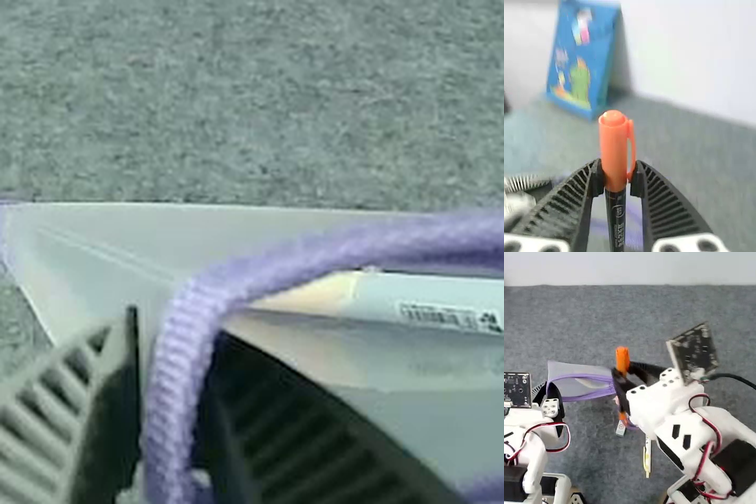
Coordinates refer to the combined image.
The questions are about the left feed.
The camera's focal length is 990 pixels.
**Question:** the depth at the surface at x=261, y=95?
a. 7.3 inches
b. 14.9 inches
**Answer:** b. 14.9 inches

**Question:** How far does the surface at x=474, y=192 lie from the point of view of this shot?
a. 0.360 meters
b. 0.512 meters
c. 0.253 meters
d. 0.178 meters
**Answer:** a. 0.360 meters

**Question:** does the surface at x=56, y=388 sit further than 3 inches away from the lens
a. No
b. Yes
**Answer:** b. Yes

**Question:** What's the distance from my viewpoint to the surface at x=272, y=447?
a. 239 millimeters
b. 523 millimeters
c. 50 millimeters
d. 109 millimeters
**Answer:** d. 109 millimeters

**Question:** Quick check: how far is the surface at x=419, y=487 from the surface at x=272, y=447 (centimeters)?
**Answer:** 1.7 centimeters

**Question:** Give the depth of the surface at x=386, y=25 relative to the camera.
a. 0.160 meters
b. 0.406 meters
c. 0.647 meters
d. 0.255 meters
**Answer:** b. 0.406 meters

